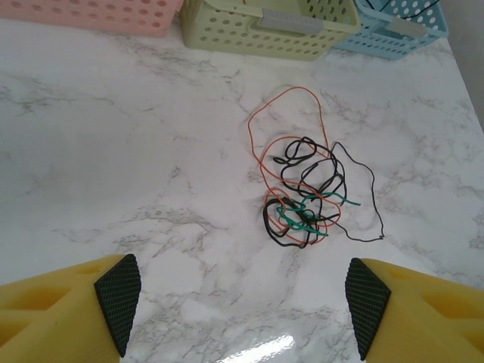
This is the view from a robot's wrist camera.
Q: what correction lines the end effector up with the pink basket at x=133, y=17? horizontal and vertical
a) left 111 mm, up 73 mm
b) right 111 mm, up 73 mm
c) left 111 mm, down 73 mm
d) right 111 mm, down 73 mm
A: a) left 111 mm, up 73 mm
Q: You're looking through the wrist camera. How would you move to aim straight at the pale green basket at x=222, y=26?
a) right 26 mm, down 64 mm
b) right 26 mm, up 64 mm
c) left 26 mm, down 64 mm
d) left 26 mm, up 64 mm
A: d) left 26 mm, up 64 mm
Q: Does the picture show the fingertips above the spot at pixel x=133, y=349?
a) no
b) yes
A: b) yes
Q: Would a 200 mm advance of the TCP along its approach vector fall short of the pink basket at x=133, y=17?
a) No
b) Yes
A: b) Yes
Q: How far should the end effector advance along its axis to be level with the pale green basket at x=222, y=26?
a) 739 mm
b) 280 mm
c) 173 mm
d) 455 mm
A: b) 280 mm
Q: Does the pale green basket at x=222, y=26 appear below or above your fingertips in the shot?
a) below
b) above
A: b) above
